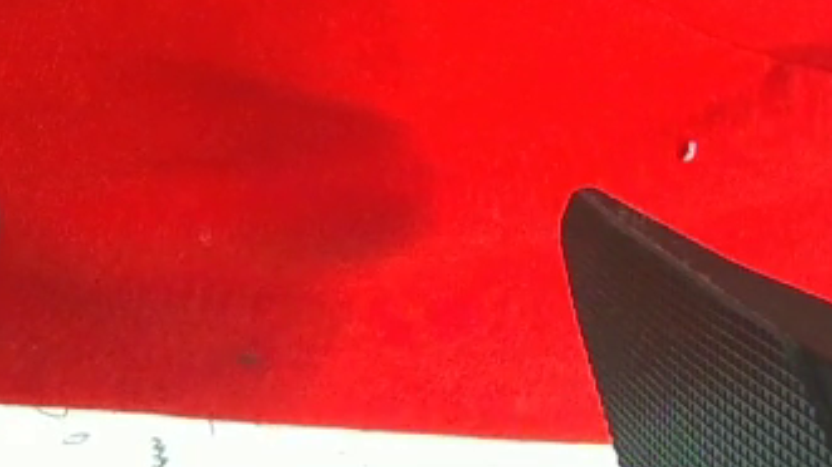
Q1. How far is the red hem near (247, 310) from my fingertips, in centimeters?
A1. 3.6 cm

